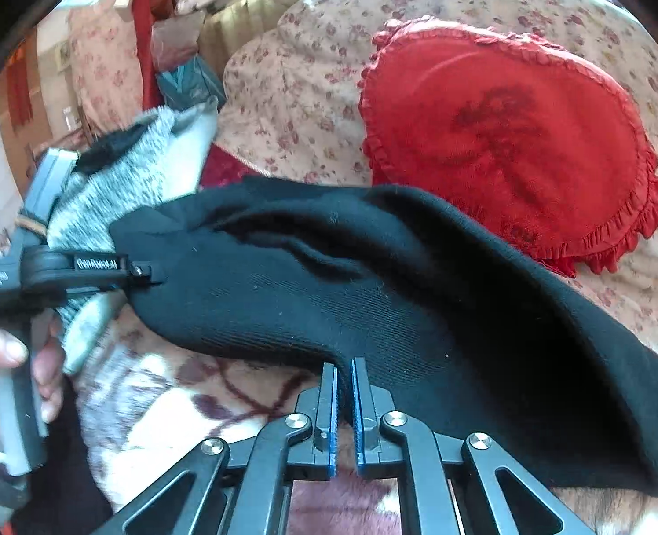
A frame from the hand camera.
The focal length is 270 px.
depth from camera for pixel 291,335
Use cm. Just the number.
14.5
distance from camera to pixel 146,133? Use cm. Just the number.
35.5
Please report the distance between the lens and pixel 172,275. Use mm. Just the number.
221
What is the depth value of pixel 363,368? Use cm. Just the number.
10.8
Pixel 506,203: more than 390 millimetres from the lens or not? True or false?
False.
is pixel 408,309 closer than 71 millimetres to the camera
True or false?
False.
